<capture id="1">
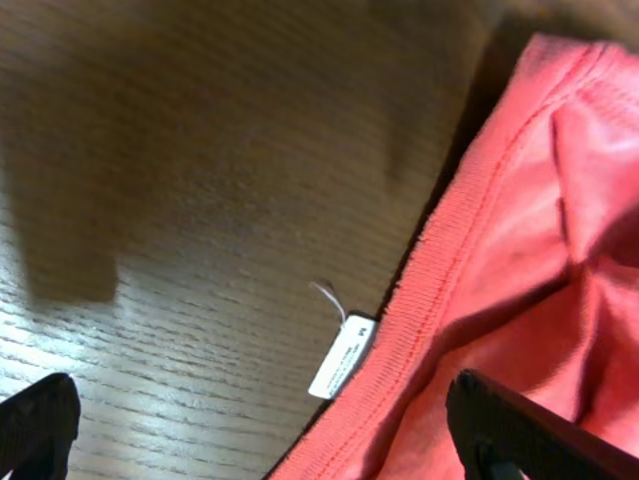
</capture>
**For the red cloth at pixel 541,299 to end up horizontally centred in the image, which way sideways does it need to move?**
left

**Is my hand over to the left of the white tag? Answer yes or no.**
yes

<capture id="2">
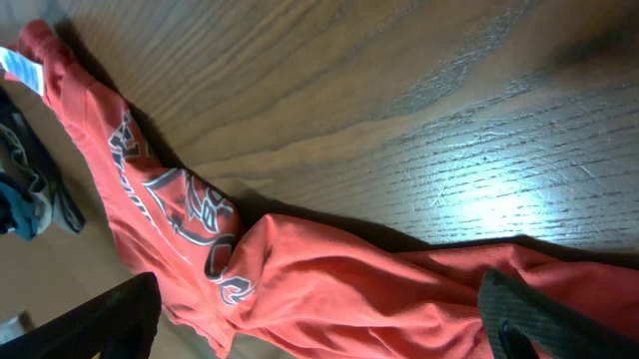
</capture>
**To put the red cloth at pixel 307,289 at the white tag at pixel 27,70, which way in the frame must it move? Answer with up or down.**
up

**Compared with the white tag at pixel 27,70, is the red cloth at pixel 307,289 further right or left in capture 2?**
right

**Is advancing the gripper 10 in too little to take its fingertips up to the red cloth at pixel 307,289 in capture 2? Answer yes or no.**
no

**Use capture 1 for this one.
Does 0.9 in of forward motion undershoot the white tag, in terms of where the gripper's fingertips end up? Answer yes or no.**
yes

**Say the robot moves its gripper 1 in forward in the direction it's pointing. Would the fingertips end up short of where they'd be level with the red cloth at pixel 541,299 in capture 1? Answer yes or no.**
yes

